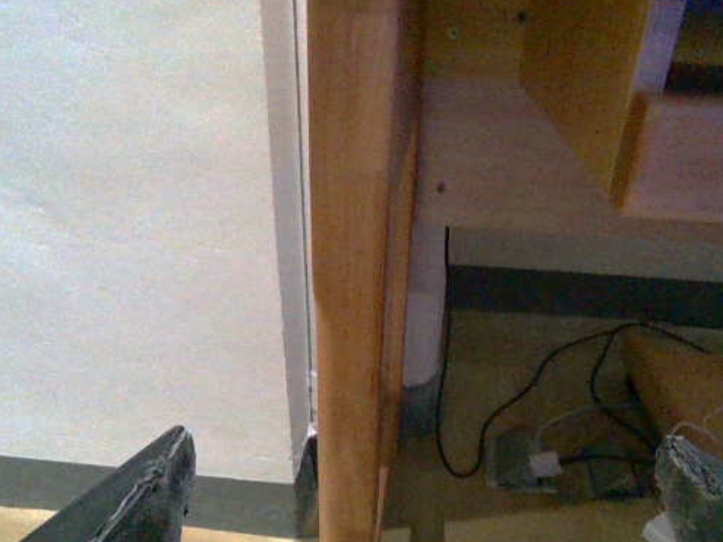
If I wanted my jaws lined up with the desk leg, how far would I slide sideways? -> Left 0.5 inches
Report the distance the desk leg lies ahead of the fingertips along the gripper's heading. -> Around 7.2 inches
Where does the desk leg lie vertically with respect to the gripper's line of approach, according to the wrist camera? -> Up 2.3 inches
